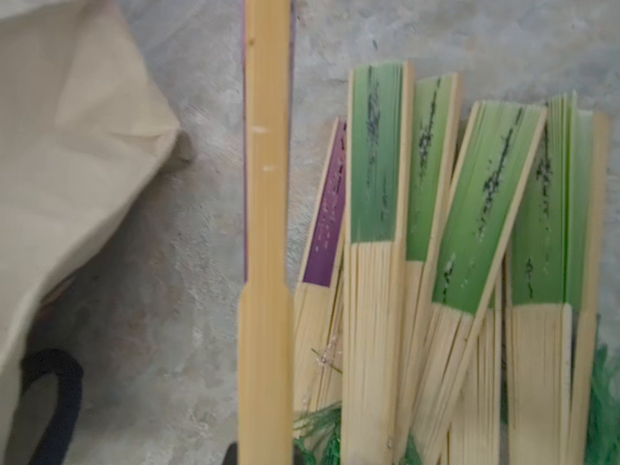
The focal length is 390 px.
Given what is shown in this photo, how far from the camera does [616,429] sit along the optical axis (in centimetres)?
18.7

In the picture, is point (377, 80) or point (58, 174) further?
point (377, 80)

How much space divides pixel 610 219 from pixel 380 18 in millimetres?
213

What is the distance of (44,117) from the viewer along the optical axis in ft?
0.715

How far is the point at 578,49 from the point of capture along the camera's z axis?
0.899 ft

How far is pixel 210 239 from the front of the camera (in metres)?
0.282

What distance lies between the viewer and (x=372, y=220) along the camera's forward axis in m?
0.220

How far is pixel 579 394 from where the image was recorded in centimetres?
18.5

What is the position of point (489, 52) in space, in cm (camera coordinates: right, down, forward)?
(12.4, -11.7, 28.9)

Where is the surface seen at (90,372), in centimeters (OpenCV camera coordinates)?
(-15.6, 9.3, 26.3)

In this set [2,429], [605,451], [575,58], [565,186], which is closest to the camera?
[2,429]

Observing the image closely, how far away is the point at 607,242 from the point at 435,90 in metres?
0.120

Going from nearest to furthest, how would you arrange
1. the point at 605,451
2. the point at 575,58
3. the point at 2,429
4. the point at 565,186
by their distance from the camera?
the point at 2,429 → the point at 605,451 → the point at 565,186 → the point at 575,58

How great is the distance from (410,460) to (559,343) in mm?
86

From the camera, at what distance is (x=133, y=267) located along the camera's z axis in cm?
28.9

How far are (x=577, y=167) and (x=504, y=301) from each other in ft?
0.253

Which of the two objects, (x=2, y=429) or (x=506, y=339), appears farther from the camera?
(x=506, y=339)

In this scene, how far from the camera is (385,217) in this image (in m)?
0.218

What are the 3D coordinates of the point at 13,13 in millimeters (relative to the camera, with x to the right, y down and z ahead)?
(-147, -101, 185)

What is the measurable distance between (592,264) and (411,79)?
13.3 centimetres

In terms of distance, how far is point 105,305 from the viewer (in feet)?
0.924

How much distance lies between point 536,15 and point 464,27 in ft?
0.150
